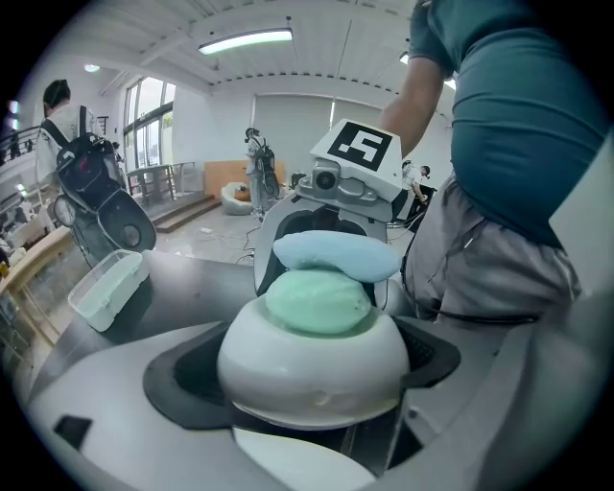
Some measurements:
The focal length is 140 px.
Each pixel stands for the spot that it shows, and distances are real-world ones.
Q1. What is the Euclidean distance between pixel (x=298, y=155) and pixel (x=212, y=163)?
A1. 6.6 feet.

Q2. Could you estimate how far pixel (x=294, y=140) is from the camera?
A2. 8.9 feet.

Q3. Give the depth of pixel (x=212, y=163) relative to the camera.
A3. 8.9 feet.

Q4. What depth would a depth sensor at the camera report for pixel (x=415, y=215)?
A4. 9.2 feet.

Q5. Could you tell me how far apart pixel (x=415, y=215) and pixel (x=294, y=140) really are?
A5. 10.3 feet.

